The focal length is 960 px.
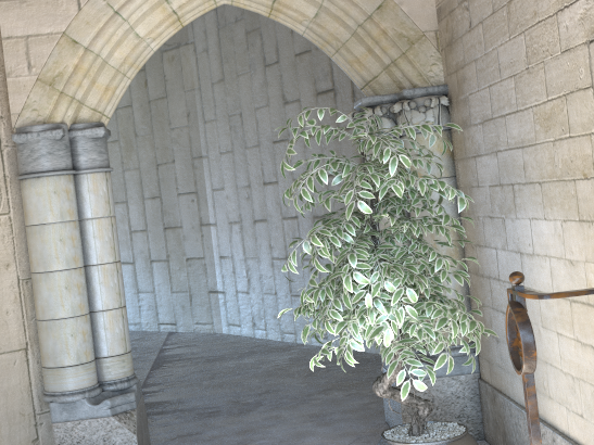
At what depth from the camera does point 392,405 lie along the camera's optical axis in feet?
16.3

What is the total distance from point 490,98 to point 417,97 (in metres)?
0.73

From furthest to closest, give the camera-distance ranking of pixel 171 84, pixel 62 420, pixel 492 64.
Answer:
1. pixel 171 84
2. pixel 62 420
3. pixel 492 64

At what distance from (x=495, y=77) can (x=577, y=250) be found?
3.13 ft

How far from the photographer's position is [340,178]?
367 centimetres

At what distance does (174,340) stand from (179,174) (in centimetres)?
170

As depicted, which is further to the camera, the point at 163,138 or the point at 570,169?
the point at 163,138

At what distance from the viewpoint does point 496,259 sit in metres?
4.21

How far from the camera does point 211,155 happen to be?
942cm

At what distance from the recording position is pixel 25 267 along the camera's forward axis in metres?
4.76

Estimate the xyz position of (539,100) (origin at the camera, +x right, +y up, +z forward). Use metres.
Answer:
(0.85, 0.43, 3.43)

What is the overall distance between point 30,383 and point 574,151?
292 centimetres

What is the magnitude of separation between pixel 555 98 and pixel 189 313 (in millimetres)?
7106

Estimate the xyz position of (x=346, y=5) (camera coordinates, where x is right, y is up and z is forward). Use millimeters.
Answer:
(242, 1058, 4708)

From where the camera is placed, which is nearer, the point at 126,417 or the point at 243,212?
the point at 126,417

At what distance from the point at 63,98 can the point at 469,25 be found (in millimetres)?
1940

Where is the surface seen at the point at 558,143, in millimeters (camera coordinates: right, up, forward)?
(877, 265, 3289)

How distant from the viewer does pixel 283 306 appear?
8.58 meters

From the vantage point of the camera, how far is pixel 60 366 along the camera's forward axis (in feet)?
15.0

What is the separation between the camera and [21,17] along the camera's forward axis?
4.60 m

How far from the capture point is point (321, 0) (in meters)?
4.77

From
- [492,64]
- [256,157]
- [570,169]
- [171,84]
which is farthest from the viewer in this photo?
[171,84]

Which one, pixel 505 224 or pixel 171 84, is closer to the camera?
pixel 505 224
